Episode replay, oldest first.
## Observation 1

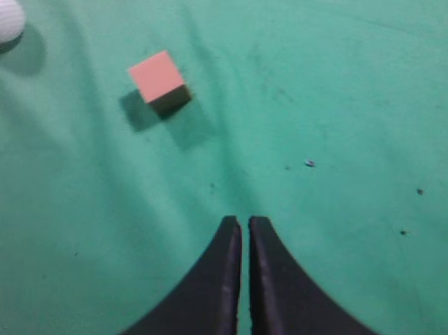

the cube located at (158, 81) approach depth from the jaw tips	6.4 inches
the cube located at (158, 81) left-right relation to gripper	left
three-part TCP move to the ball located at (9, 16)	left by 6.8 inches, then up by 1.5 inches, then forward by 8.1 inches
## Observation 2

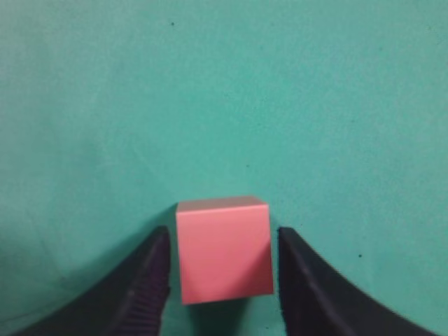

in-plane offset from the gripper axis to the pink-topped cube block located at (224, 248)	right by 0.0 inches, then down by 0.1 inches
